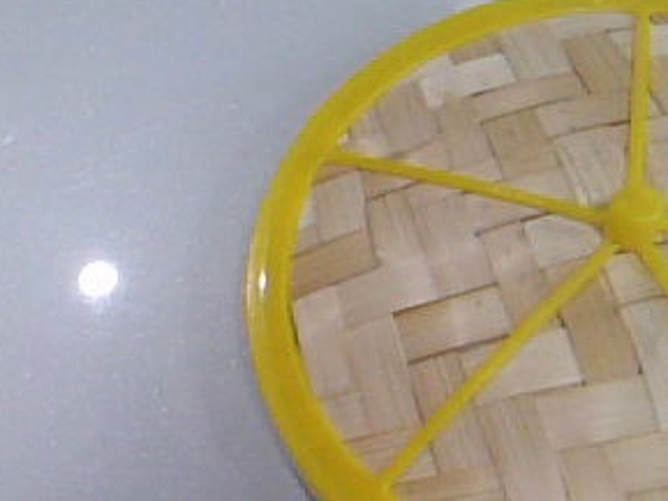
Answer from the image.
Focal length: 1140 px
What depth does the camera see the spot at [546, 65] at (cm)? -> About 37.9 centimeters from the camera.
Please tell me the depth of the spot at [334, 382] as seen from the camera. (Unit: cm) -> 33.3 centimeters, roughly.
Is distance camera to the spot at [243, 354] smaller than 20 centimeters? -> No.
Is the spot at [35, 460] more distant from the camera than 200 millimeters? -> Yes.
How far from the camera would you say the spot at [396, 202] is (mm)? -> The spot at [396, 202] sits about 357 millimeters away.
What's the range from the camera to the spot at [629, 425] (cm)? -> The depth is 31.1 centimeters.
